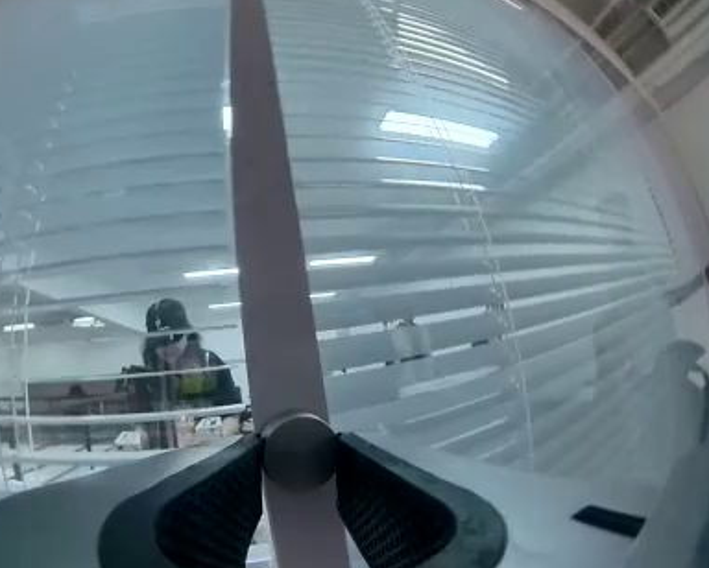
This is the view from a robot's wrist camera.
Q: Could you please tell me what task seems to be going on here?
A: The gripper seems to be working at a window with blinds, with its fingers around a round, dark piece on the upright bar, though the exact goal isn't clear.
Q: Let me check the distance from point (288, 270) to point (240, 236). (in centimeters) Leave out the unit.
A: 2.5
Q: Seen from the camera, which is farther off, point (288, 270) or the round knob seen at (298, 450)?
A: point (288, 270)
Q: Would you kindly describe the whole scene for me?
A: Two dark gripper fingers reach in from the bottom of the view, on either side of a round, dark piece in front of a tall upright bar. Behind the bar are glass and white horizontal blinds, with bright ceiling lights showing in them. A person in dark clothing, with something yellow-green at the chest, can be seen on the left.
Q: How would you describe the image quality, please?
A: Hazy and soft, with wide-angle distortion.
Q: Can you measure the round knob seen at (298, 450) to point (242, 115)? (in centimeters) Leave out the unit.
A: 15.8
